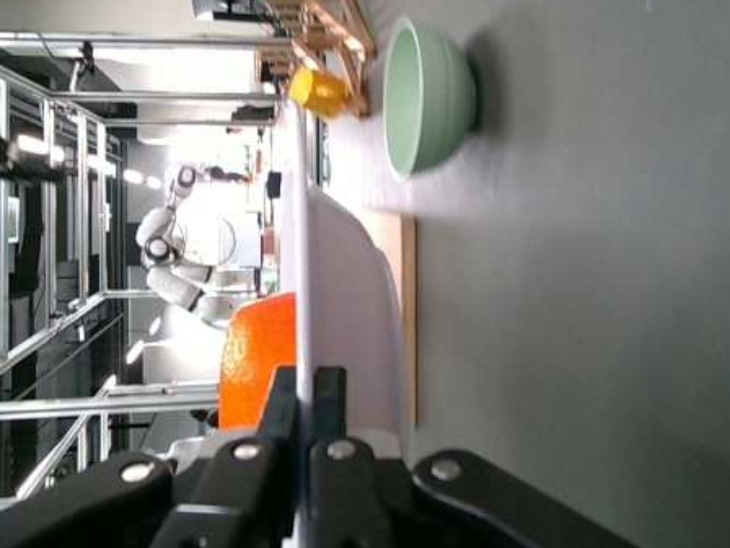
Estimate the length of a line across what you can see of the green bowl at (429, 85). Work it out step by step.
Real size ≈ 11.1 cm
Edges: (429, 28), (429, 168)
Size in pixels = 168 − 28 = 140 px
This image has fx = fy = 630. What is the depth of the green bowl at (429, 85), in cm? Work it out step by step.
Depth = focal length × real size / size in pixels = 630 × 11.1 / 140 = 50.0 cm
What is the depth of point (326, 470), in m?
0.114
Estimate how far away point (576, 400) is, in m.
0.358
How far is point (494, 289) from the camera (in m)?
0.479
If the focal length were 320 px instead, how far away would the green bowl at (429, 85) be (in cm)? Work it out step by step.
Depth = focal length × real size / size in pixels = 320 × 11.1 / 140 = 25.4 cm
